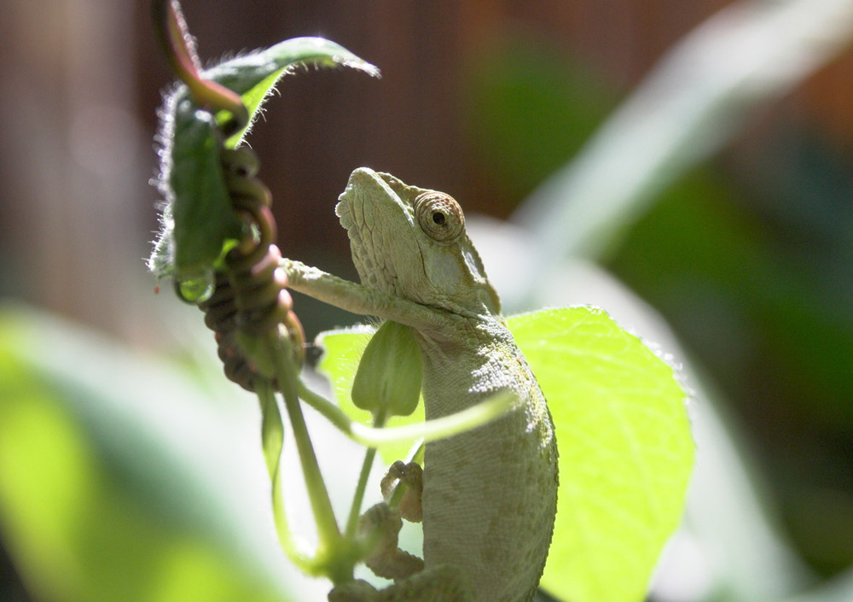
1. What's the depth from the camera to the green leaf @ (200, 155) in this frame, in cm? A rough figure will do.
14
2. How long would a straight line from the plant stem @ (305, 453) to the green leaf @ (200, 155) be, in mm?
37
